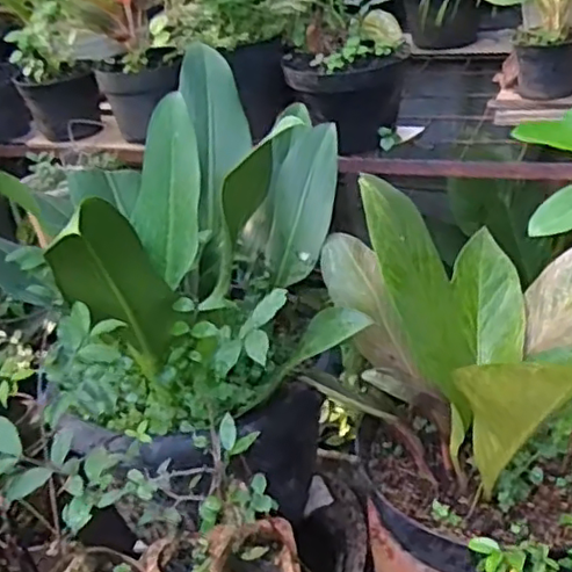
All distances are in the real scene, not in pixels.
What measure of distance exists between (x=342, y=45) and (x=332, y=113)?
0.117 m

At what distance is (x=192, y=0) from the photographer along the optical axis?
1.225 m

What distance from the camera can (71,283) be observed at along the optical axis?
66.9 cm

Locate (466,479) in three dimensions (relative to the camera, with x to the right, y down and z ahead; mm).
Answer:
(211, 227, 846)

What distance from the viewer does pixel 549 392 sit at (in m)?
0.612

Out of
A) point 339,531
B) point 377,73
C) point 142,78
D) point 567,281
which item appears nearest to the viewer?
point 567,281

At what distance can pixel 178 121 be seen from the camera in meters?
0.824

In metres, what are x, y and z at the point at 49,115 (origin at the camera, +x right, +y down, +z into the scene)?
(-0.468, -0.337, 1.429)

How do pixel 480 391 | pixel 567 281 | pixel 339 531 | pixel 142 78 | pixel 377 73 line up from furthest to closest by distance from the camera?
pixel 142 78
pixel 377 73
pixel 339 531
pixel 567 281
pixel 480 391

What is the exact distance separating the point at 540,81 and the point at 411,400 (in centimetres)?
76.0

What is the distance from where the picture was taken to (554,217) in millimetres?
451

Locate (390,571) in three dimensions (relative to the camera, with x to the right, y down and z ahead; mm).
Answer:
(121, 331, 835)

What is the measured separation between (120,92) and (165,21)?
21.1 centimetres

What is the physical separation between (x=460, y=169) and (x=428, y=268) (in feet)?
1.446

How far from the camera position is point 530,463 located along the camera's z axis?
32.70 inches

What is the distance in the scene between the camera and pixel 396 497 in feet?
2.774

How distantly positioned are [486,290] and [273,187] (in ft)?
1.036

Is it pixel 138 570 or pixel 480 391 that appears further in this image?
pixel 138 570

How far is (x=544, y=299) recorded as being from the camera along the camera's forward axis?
84.2 cm

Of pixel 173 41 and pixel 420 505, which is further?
pixel 173 41

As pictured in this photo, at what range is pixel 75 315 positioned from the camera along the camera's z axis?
0.635 metres

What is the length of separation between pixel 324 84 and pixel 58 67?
0.567 meters

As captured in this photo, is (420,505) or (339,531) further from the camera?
(339,531)
